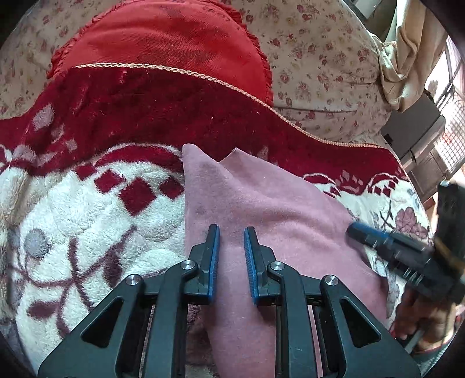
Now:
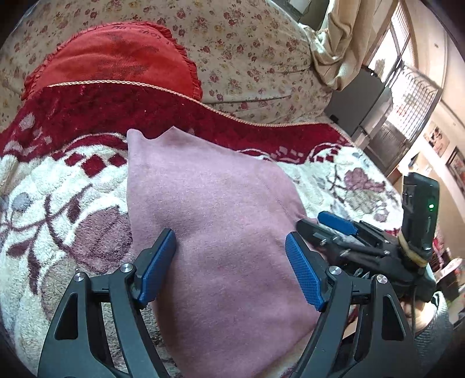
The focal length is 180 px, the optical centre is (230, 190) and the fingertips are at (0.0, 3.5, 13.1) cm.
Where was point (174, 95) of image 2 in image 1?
[248, 98]
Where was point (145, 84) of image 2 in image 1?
[211, 78]
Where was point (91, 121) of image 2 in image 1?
[134, 124]
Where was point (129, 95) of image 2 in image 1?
[189, 91]
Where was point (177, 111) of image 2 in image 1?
[251, 122]
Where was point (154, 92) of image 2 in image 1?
[224, 91]
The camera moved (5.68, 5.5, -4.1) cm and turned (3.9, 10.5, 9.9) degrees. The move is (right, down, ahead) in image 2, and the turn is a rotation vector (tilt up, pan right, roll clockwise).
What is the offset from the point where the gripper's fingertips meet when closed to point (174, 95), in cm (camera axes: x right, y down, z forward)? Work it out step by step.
Same point in image 1: (248, 98)
Lens distortion: too large to triangulate
Depth ~ 25.7 cm
Right of the camera ~ -9.2 cm
Down from the camera ~ -15.7 cm
From the fingertips = (right, down, depth) - fingertips = (-9.2, -15.7, 25.7) - (0.0, 3.5, 13.1) = (-9.2, -19.2, 12.6) cm
If I closed now, would that point be between the fingertips? no
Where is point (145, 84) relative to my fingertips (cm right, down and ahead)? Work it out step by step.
Same point in image 1: (211, 78)
Lens distortion: too large to triangulate
Depth ~ 22.3 cm
Right of the camera ~ -13.3 cm
Down from the camera ~ -16.6 cm
From the fingertips = (right, down, depth) - fingertips = (-13.3, -16.6, 22.3) - (0.0, 3.5, 13.1) = (-13.3, -20.1, 9.2) cm
If I closed now, would that point be between the fingertips? no
